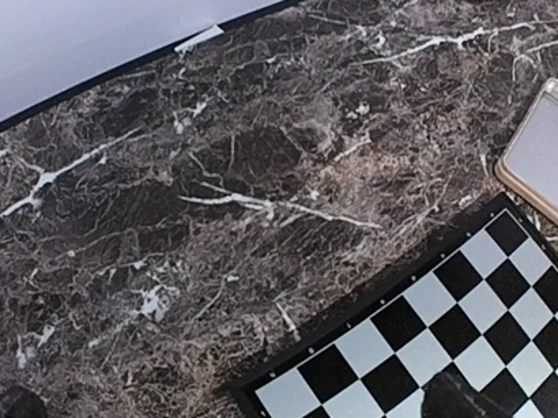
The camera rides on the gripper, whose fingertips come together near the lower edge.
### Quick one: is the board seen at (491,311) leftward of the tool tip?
No

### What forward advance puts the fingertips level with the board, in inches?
7 in

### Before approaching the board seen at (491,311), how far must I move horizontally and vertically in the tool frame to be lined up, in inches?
8 in right, 5 in down

